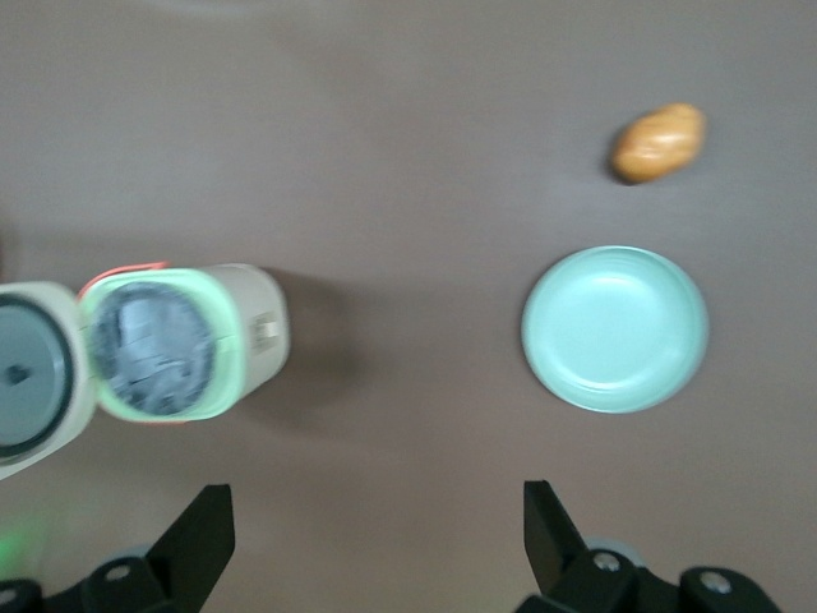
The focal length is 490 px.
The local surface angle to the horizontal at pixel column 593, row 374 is 1 degree.
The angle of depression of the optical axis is 77 degrees.
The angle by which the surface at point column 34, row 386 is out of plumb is 24 degrees.
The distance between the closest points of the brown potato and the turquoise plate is 7.1 cm.
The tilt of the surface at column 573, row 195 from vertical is 90 degrees.
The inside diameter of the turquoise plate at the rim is 18.8 cm.
